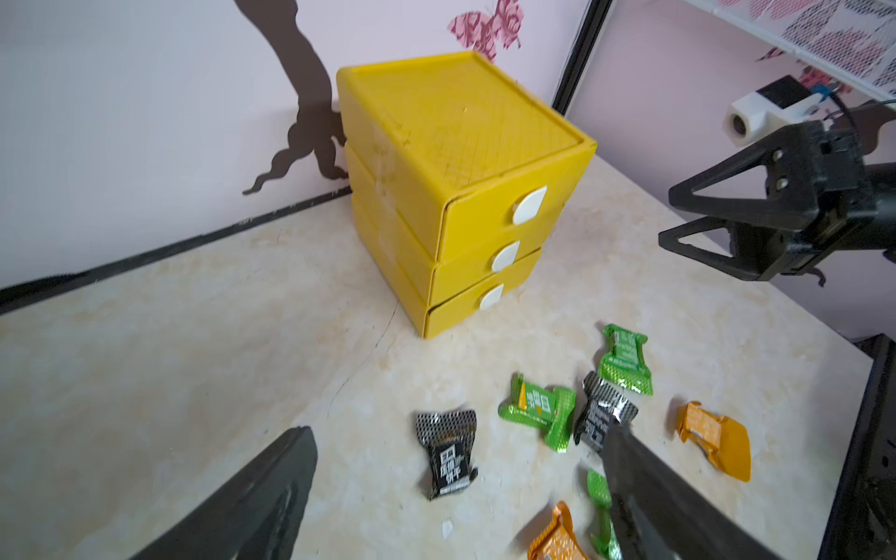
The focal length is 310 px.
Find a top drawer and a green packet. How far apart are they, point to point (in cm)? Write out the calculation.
Top drawer: at (477, 160), depth ≈ 26.6 cm
Green packet: at (623, 368), depth ≈ 41.1 cm
Offset across the image ≈ 29.2 cm
Depth offset = 41.1 - 26.6 = 14.5 cm
Distance = √(offset across the image² + depth offset²) = √(29.2² + 14.5²) = 32.6 cm
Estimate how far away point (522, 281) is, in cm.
46.7
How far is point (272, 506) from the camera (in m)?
0.08
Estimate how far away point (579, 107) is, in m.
0.80
